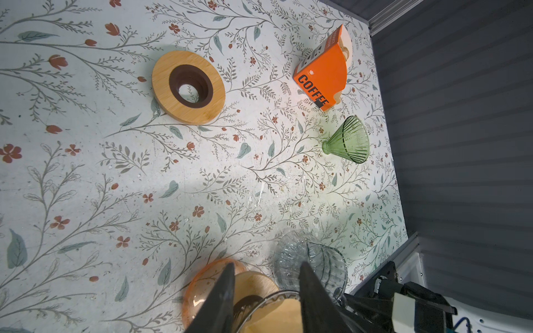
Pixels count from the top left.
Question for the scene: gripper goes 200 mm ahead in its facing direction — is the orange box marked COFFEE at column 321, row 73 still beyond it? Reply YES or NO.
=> YES
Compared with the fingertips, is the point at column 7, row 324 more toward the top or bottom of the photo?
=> bottom
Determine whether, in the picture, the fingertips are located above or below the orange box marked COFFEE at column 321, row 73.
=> below
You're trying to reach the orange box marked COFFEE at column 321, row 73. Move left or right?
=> right
